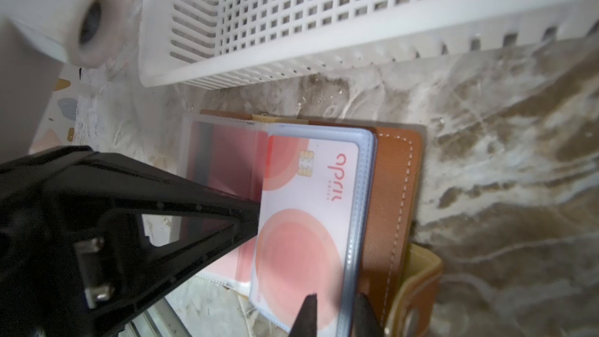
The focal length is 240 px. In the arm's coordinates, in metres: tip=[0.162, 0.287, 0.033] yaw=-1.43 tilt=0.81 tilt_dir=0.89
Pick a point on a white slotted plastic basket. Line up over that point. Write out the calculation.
White slotted plastic basket: pixel (246, 19)
Spot straight below the gripper: (344, 300)
Error right in the picture ~ -0.076 m
Error up in the picture ~ 0.149 m
Picture right, in the arm's axes = (cos(yaw), sin(yaw)) = (cos(-1.43), sin(-1.43)) = (0.140, -0.990)
Picture up, in the arm's axes = (-sin(yaw), cos(yaw)) = (0.990, 0.140)
Move = error right * picture right + error up * picture up = -0.076 * (0.140, -0.990) + 0.149 * (0.990, 0.140) = (0.137, 0.096) m
Target = tip + move = (0.162, 0.287) + (0.137, 0.096) = (0.299, 0.383) m
Length of the move = sqrt(0.137**2 + 0.096**2) = 0.167 m
Lined up to begin with (within 0.02 m)? 0.167 >= 0.02, so no
